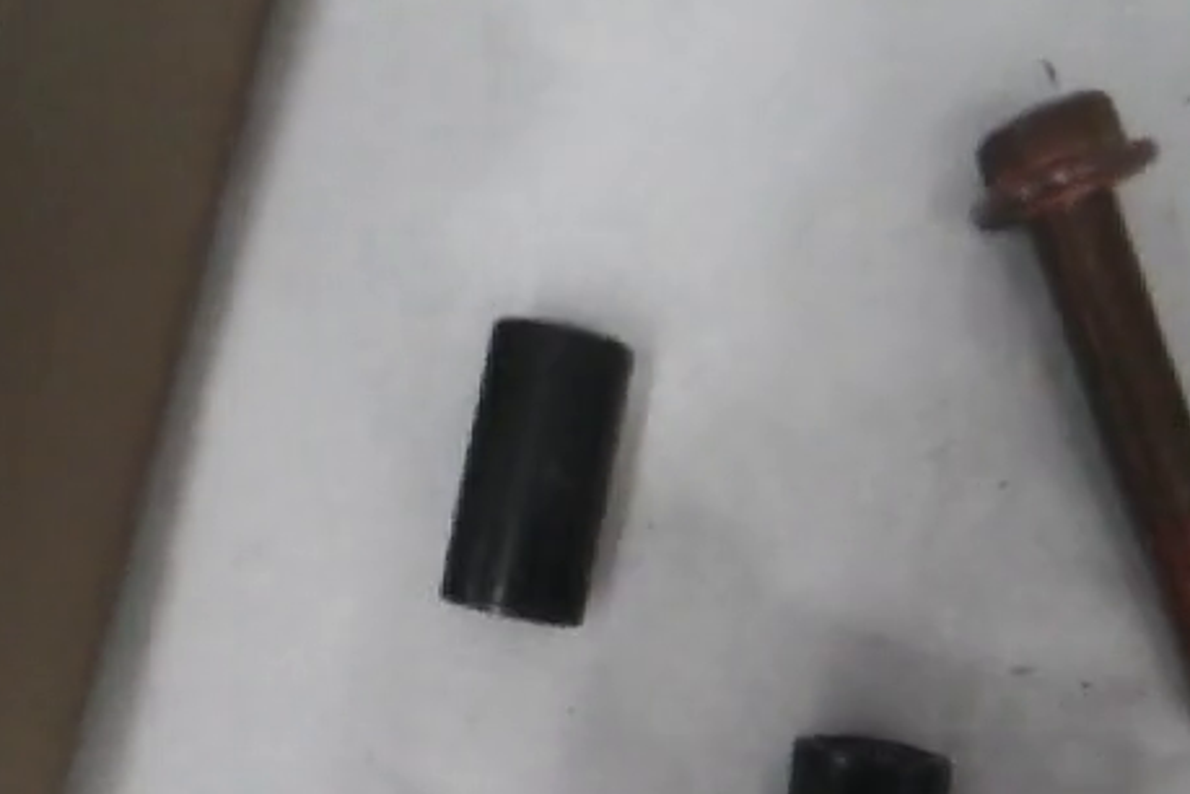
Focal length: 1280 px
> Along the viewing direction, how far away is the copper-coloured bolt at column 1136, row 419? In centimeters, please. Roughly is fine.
Roughly 14 cm from the viewpoint.
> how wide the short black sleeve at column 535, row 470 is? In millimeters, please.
I'd put it at 17 mm.
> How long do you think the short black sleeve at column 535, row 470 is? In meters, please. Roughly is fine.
It measures roughly 0.03 m.
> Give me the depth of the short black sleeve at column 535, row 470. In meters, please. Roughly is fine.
Its depth is about 0.14 m.
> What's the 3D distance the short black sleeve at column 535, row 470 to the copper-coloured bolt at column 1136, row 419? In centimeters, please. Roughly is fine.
They're about 7 cm apart.
